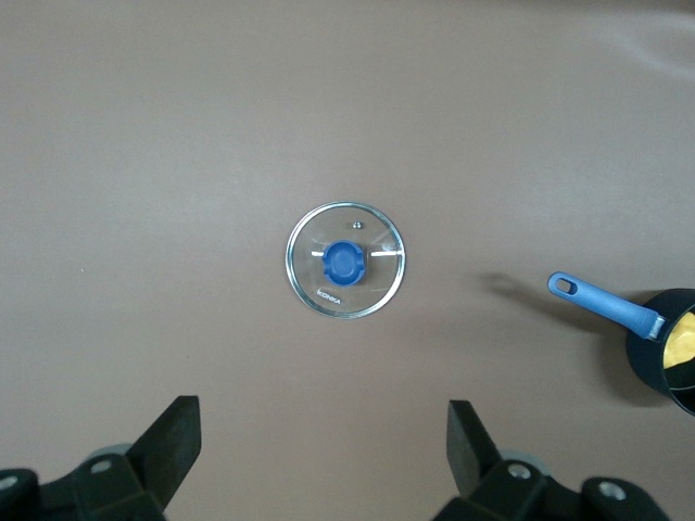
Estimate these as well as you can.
three-part end effector move to the lid located at (345, 261): 0.003 meters to the right, then 0.033 meters up, then 0.401 meters forward.
